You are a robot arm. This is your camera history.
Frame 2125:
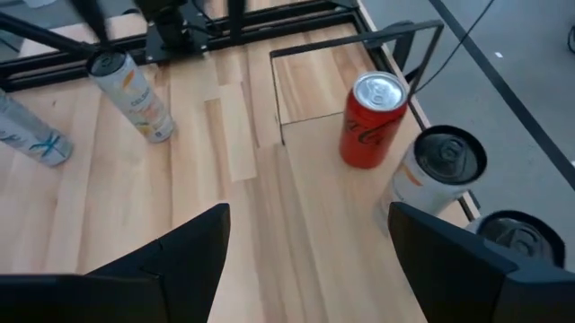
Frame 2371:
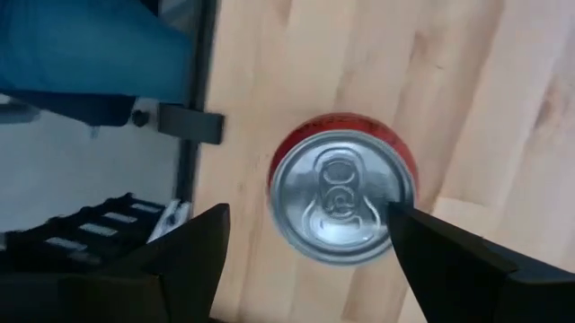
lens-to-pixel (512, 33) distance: 0.192 m.
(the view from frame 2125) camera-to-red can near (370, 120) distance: 0.306 m.
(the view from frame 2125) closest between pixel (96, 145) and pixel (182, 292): Pixel (182, 292).
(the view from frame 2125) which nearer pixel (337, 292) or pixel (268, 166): Pixel (337, 292).
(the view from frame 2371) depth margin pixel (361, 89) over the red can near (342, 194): 0.110 m.
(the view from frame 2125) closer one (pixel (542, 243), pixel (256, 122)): Pixel (542, 243).
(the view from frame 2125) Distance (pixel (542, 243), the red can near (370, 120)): 0.172 m.
